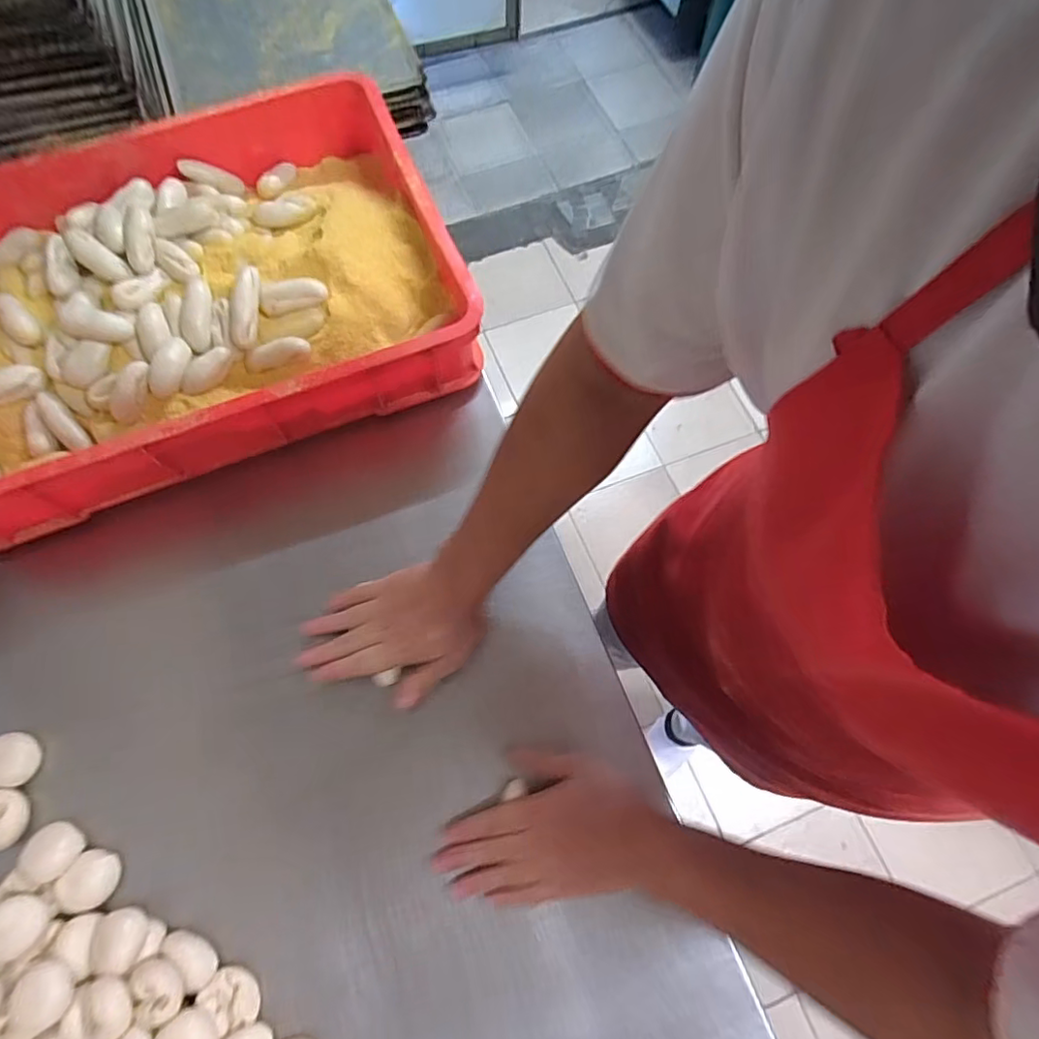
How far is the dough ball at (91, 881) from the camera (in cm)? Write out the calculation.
Edge pixels: (116, 853), (61, 912)
True size ≈ 6.9 cm
Size in the image = √((116 − 61)² + (912 − 853)²) = 81 px
Focal length ≈ 570 px
Depth = focal length × true size / size in the image = 570 × 6.9 / 81 = 48.6 cm
